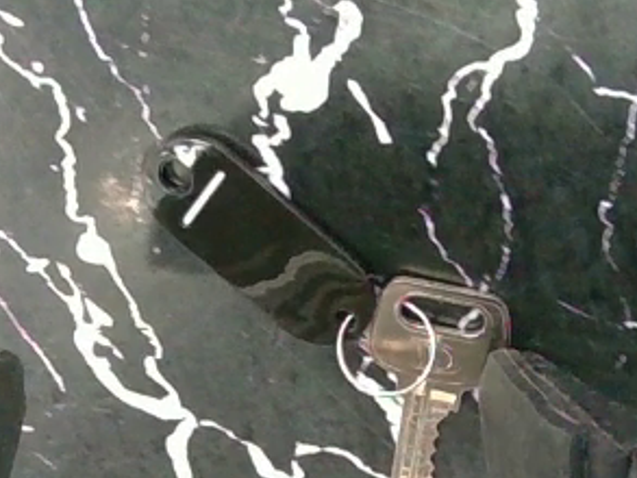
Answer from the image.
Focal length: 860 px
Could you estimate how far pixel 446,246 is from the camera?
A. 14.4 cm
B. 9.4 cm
A. 14.4 cm
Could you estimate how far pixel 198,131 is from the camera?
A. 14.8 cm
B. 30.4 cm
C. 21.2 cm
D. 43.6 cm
A. 14.8 cm
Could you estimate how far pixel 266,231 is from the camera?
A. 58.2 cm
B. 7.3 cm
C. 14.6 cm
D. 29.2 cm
C. 14.6 cm
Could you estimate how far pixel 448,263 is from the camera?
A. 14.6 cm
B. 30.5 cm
A. 14.6 cm
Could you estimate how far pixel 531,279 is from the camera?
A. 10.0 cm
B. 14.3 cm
B. 14.3 cm
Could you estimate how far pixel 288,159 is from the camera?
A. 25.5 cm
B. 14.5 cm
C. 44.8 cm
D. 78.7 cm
B. 14.5 cm
